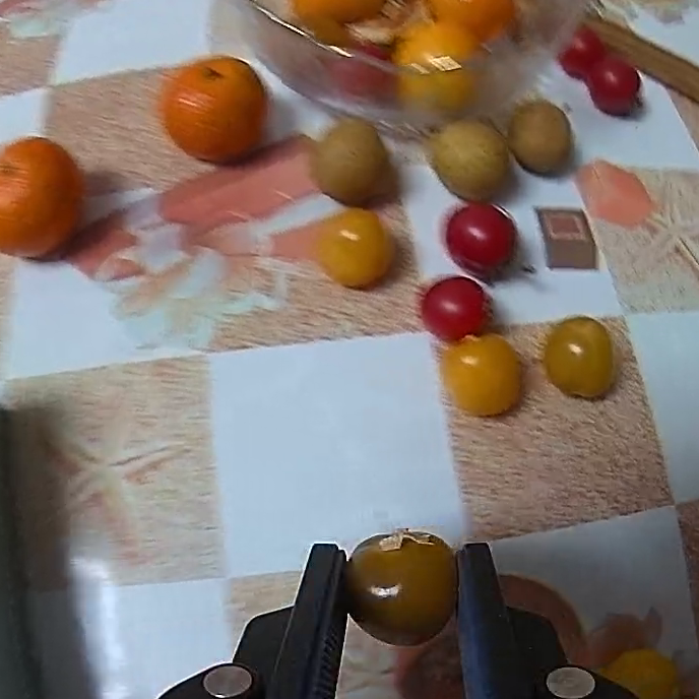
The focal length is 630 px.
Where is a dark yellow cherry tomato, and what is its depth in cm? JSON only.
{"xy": [402, 587], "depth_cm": 11.1}
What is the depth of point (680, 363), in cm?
19.4
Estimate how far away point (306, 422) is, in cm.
17.2
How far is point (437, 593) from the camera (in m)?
0.113
